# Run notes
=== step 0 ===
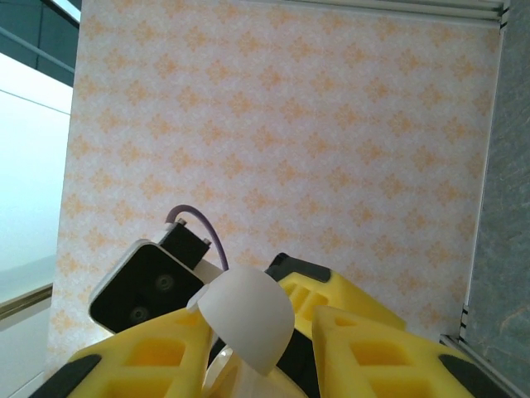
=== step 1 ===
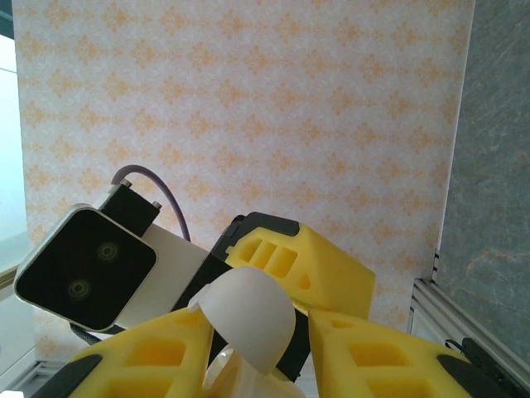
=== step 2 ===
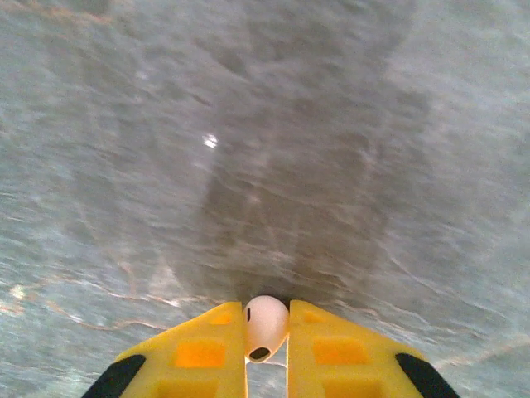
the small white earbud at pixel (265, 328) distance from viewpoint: 3 in
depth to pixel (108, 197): 3 in
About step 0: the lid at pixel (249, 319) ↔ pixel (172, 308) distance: 4 in
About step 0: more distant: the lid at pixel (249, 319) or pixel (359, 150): Pixel (359, 150)
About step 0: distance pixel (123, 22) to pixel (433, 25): 28 in
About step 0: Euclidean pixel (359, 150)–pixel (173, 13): 21 in
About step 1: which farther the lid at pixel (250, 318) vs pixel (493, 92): Pixel (493, 92)
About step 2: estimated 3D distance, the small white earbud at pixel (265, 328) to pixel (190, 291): 1 in
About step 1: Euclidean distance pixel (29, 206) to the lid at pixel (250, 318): 35 in
